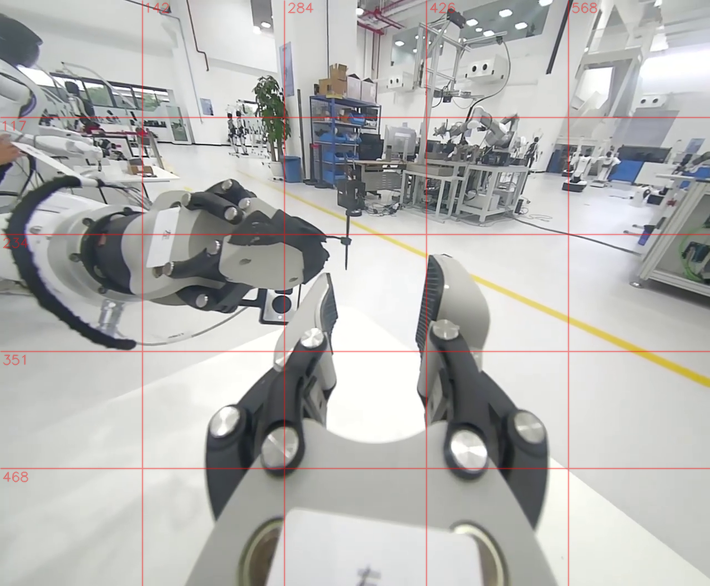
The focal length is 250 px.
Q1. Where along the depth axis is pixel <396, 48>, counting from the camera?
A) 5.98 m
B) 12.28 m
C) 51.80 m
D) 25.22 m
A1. A) 5.98 m

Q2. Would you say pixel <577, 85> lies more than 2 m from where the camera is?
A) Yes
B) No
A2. A) Yes

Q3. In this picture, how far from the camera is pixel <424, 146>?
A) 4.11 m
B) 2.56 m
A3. A) 4.11 m

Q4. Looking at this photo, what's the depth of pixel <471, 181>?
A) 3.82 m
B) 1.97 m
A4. A) 3.82 m

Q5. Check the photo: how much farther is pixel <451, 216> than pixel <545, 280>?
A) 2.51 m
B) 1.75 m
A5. B) 1.75 m

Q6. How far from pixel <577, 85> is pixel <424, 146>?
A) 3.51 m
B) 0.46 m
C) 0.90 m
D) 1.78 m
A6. A) 3.51 m

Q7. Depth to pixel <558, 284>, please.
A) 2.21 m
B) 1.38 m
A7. A) 2.21 m

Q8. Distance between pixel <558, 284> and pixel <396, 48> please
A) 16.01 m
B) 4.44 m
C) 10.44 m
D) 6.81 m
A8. D) 6.81 m

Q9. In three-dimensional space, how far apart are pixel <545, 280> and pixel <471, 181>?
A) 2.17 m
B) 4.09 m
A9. A) 2.17 m

